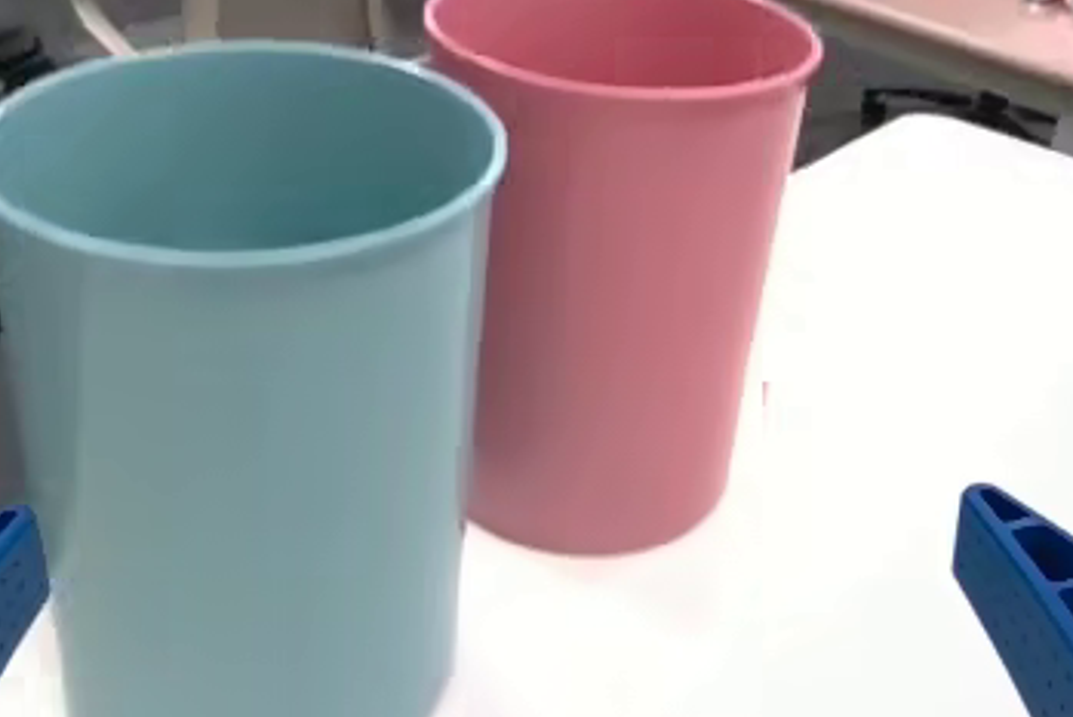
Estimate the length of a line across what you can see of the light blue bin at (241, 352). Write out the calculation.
Actual size ≈ 13.8 cm
Opposite edges: (28, 465), (472, 380)
Size in pixels = √((472 − 28)² + (465 − 380)²) = 452 px
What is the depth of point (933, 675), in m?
0.482
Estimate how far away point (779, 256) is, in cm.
79.1
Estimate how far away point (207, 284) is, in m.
0.309
